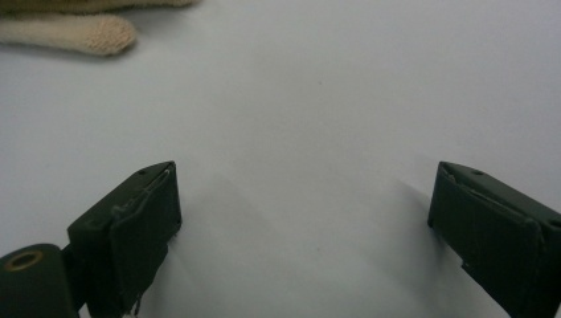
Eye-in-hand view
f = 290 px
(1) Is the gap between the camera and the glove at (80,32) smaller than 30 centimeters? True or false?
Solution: true
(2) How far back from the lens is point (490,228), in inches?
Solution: It's 2.5 inches away.
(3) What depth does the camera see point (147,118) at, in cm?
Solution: Roughly 12.1 centimeters.
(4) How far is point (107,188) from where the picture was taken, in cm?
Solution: I'd say 9.7 centimeters.
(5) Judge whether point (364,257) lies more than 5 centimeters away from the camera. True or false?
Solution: true
